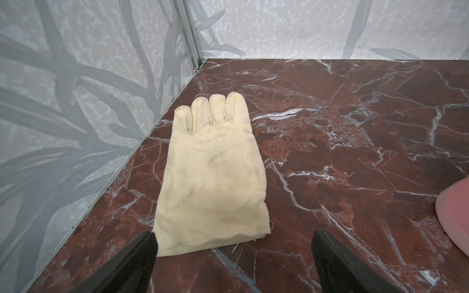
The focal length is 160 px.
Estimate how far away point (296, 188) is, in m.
0.20
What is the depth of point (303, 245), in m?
0.17
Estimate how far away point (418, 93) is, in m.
0.27
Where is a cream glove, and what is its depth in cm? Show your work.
Pixel: (211, 164)
Edge pixels: (163, 180), (263, 163)
Span in the image = √((263 − 163)² + (180 − 163)²) = 101 px
True span ≈ 13.8 cm
Distance = focal length × true span ÷ span in the image = 160 × 13.8 ÷ 101 = 21.9 cm
